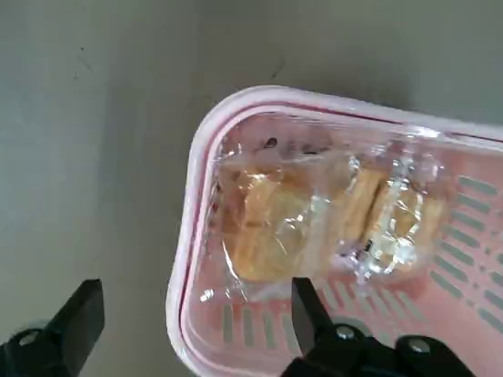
The left/right displacement of the pink basket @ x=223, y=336 relative to the tool tip is 1cm to the right.
The gripper's remaining advance to be level with the pink basket is 12cm.
The up/down move of the end effector in its own frame that lines it up with the pink basket is 10cm down.
